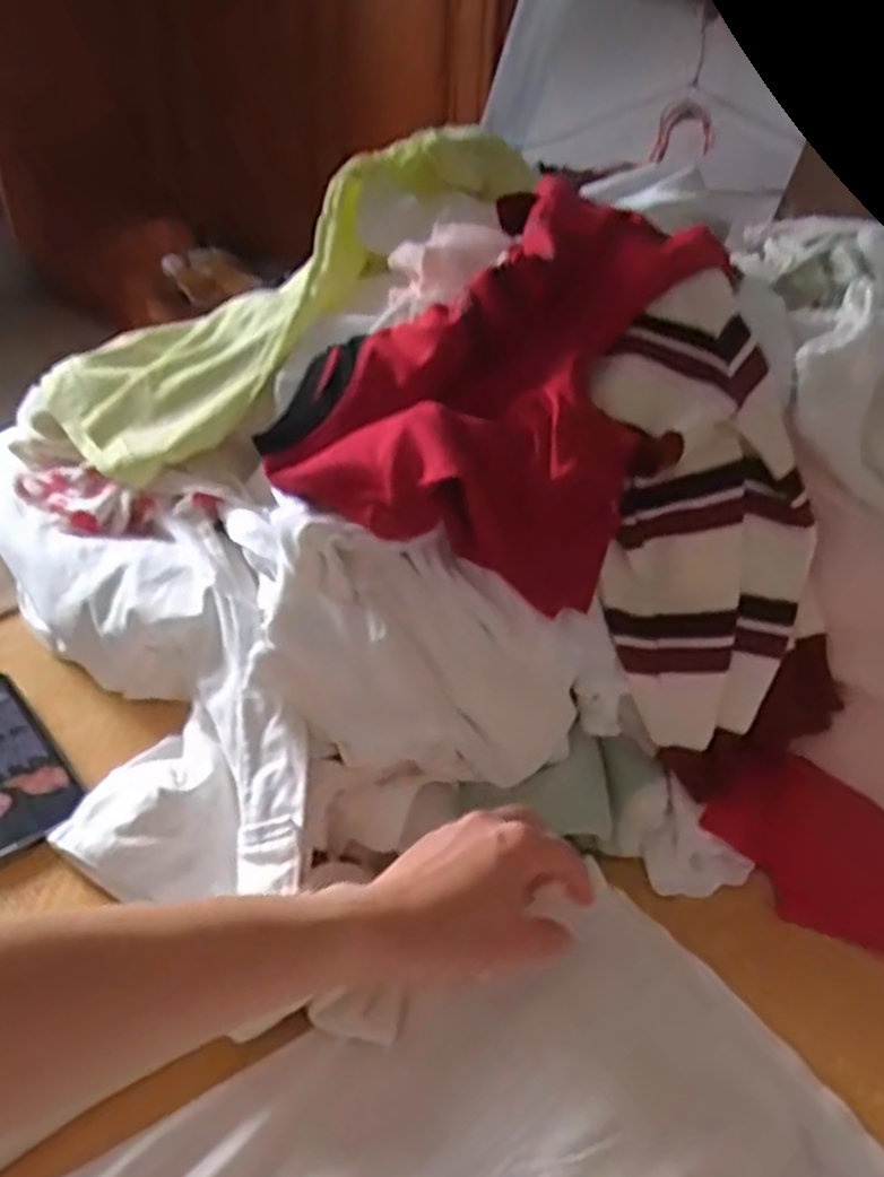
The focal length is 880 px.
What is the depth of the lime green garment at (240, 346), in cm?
66.9
